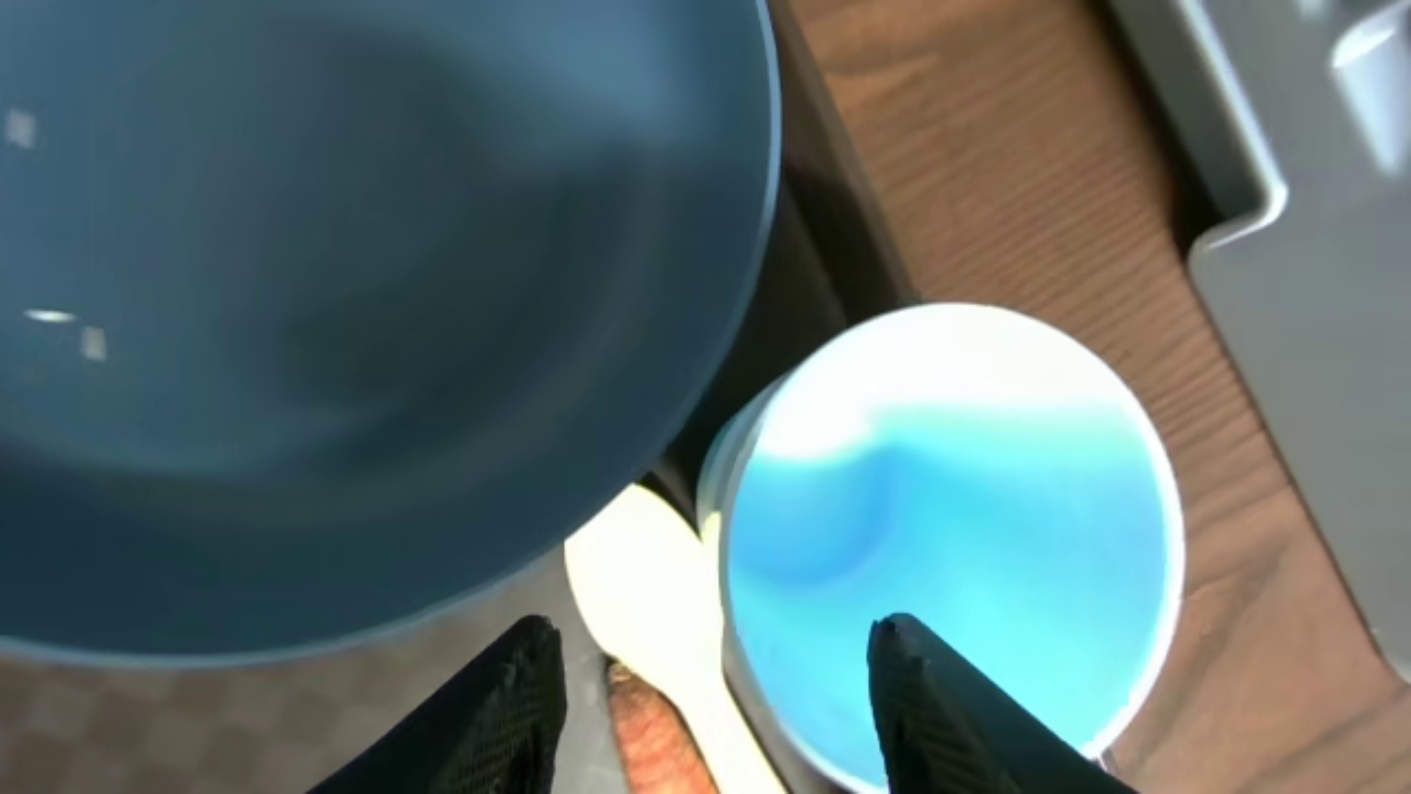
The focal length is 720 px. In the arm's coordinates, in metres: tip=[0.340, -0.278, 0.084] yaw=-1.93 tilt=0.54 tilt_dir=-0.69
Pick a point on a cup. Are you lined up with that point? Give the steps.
Cup: at (938, 481)
Spot straight below the gripper: (642, 554)
Error right in the image ≈ 0.069 m
Error up in the image ≈ 0.019 m
Image right, in the arm's axes = (cos(yaw), sin(yaw)) = (cos(-1.93), sin(-1.93)) = (-0.352, -0.936)
Image up, in the arm's axes = (-sin(yaw), cos(yaw)) = (0.936, -0.352)
Move = error right × image right + error up × image up = 0.069 × (-0.352, -0.936) + 0.019 × (0.936, -0.352) = (-0.007, -0.071) m
Target = tip + move = (0.340, -0.278) + (-0.007, -0.071) = (0.333, -0.349) m
Distance to move = √((-0.007)² + (-0.071)²) = 0.071 m
Lined up (within 0.02 m)? 0.071 ≥ 0.02, so no
